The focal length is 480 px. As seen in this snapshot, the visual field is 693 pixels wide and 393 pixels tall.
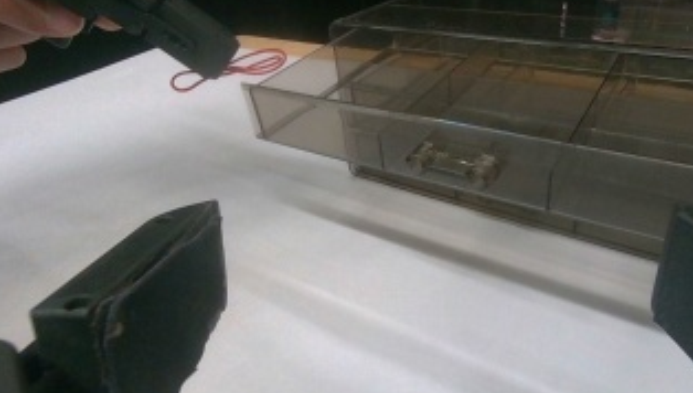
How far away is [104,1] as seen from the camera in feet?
0.73

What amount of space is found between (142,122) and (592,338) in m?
0.42

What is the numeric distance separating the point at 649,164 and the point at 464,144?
2.43 inches

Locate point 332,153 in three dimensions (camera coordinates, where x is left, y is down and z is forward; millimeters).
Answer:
(6, -20, 224)

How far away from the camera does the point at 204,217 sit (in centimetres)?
8.7

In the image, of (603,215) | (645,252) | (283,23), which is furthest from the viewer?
(283,23)

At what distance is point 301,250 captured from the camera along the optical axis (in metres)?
0.28

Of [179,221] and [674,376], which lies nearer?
[179,221]

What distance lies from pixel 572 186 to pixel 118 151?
0.38m

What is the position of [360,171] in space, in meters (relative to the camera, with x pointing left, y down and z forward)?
(-0.011, -0.017, 0.330)

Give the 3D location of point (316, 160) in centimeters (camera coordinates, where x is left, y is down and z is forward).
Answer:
(2.1, -2.7, 36.3)

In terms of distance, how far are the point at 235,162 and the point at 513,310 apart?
241mm

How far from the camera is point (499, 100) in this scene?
23.8cm

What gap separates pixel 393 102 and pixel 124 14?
0.469 ft

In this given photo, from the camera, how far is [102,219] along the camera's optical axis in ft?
1.10

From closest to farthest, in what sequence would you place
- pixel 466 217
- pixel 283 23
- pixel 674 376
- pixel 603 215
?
pixel 603 215, pixel 674 376, pixel 466 217, pixel 283 23

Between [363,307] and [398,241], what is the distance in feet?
0.17

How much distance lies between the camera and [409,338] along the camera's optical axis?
0.707 feet

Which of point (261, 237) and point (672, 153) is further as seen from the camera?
point (261, 237)

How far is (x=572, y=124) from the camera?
0.724 feet

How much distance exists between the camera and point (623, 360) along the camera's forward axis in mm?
188

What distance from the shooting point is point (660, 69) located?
0.19 meters
